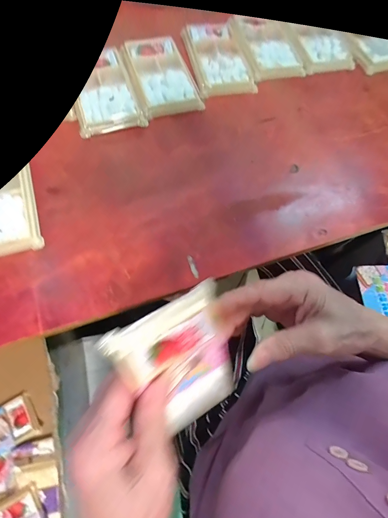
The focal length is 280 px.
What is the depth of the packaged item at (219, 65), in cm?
39.5
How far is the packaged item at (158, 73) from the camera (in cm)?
37.8
